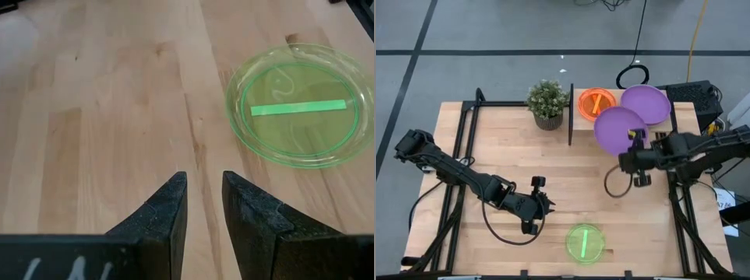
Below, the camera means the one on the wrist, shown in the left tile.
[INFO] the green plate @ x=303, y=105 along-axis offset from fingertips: 17.8 centimeters
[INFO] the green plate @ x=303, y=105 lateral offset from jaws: right: 12.3 centimeters
